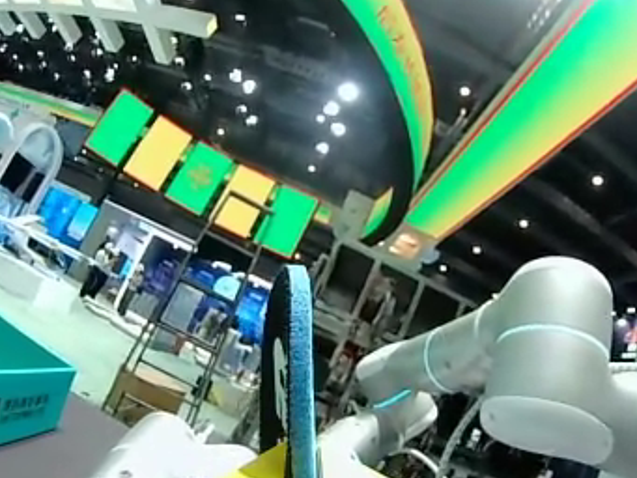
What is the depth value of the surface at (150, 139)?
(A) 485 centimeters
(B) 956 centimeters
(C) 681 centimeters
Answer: C
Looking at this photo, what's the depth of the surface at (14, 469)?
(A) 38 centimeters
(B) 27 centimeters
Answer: A
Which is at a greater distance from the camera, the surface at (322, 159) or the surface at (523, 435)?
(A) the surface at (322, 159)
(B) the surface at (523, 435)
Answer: A
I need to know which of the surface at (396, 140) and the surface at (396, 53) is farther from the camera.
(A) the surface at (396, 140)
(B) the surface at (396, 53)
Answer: A
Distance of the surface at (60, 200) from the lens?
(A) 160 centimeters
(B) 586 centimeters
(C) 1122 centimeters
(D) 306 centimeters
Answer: B
